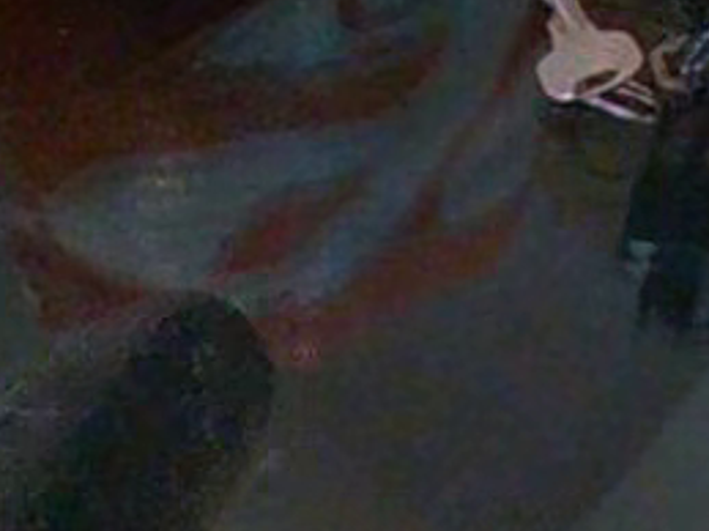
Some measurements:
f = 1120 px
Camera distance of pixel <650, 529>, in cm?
24.3 centimetres.
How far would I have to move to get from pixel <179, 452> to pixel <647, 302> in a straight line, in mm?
204 millimetres.
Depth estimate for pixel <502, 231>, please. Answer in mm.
282 millimetres.
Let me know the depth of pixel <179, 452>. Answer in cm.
8.5 centimetres.
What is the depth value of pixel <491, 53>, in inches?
12.2 inches.
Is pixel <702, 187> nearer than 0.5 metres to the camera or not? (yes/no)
Yes.
